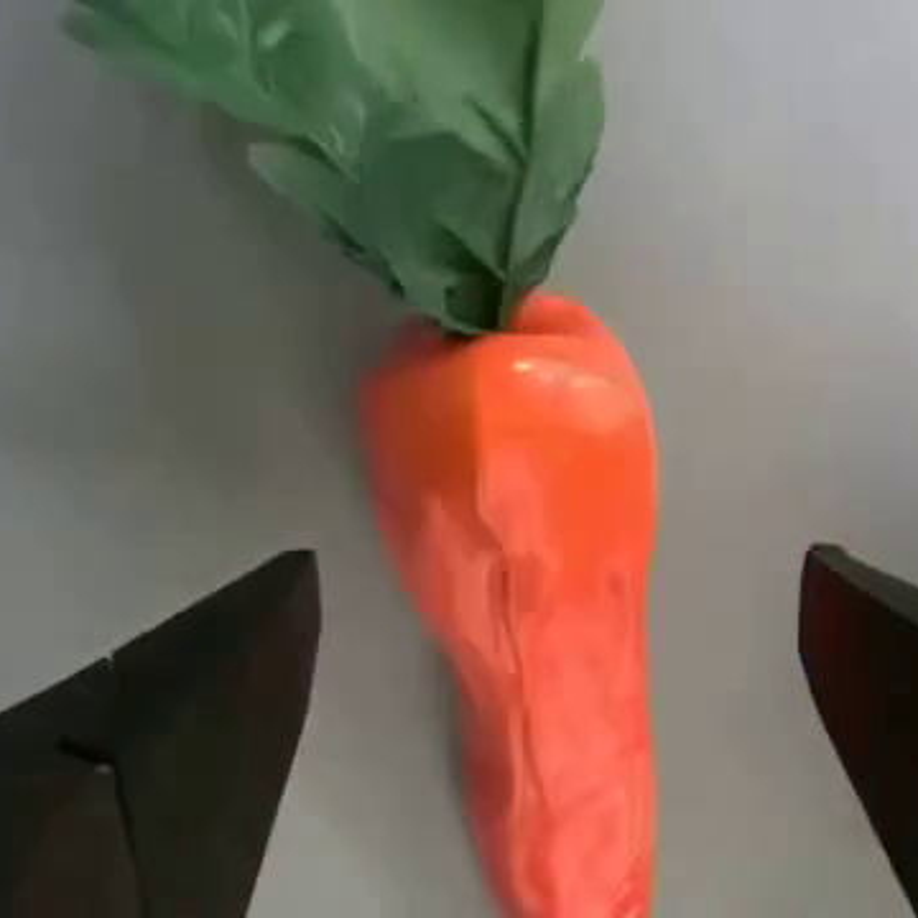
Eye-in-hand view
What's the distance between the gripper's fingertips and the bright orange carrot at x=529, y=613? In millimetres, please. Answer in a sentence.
The bright orange carrot at x=529, y=613 is located 12 millimetres from the end effector's fingertips.
